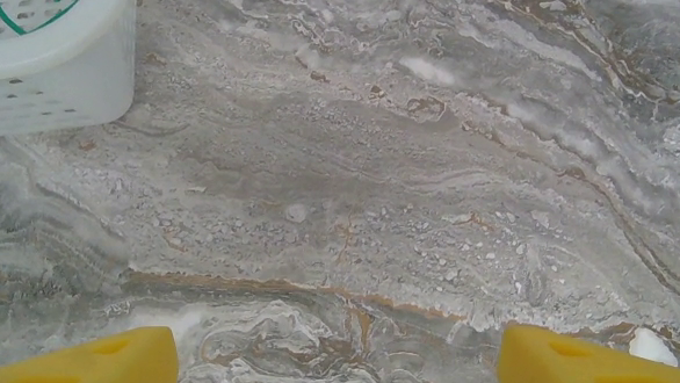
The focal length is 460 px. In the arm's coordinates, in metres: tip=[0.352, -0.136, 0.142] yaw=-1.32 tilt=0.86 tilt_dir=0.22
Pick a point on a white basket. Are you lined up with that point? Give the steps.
White basket: at (1, 76)
Where the gripper would land if it went straight down: (329, 370)
Offset right in the image ≈ -0.105 m
Offset up in the image ≈ 0.083 m
Image right, in the arm's axes = (cos(yaw), sin(yaw)) = (cos(-1.32), sin(-1.32)) = (0.248, -0.969)
Image up, in the arm's axes = (-sin(yaw), cos(yaw)) = (0.969, 0.248)
Move = offset right × image right + offset up × image up = -0.105 × (0.248, -0.969) + 0.083 × (0.969, 0.248) = (0.054, 0.122) m
Target = tip + move = (0.352, -0.136) + (0.054, 0.122) = (0.406, -0.014) m
Length of the move = √(0.054² + 0.122²) = 0.133 m
Lined up (within 0.02 m)? 0.133 ≥ 0.02, so no
